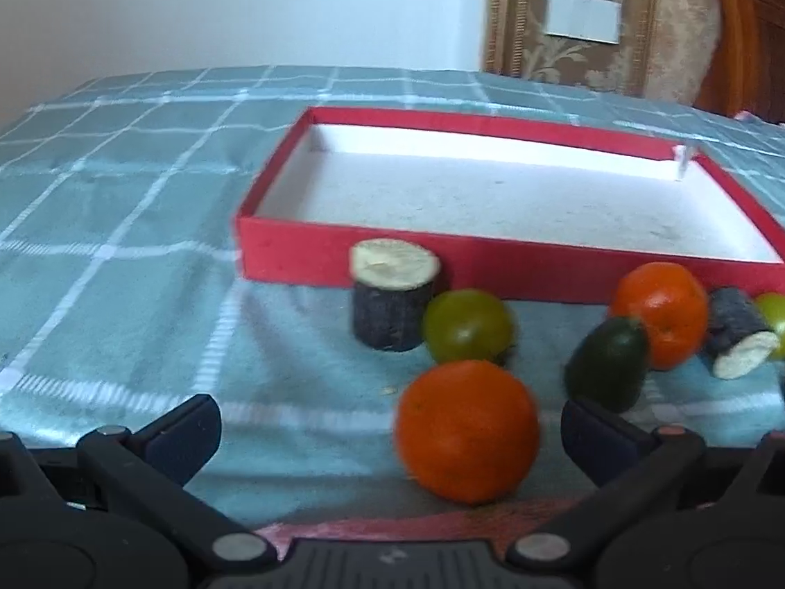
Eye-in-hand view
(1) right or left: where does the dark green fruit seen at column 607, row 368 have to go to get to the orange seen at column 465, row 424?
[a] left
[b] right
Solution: a
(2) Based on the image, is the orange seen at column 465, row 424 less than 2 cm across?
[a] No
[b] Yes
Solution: a
